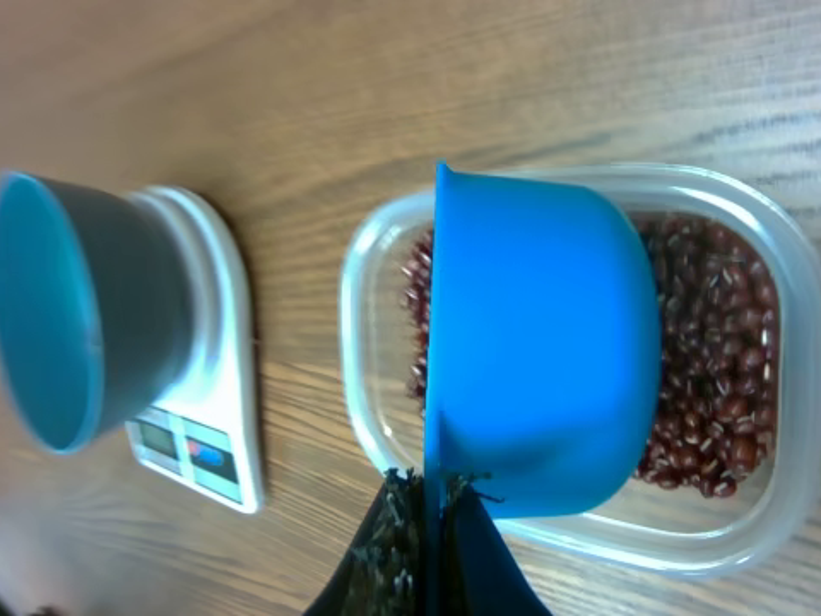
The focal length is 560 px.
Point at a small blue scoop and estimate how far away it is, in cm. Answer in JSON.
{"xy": [543, 356], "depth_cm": 11.0}
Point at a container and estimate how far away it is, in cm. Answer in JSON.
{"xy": [673, 533], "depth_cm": 16.8}
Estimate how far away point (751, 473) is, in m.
0.170
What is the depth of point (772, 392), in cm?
16.4
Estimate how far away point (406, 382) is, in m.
0.241
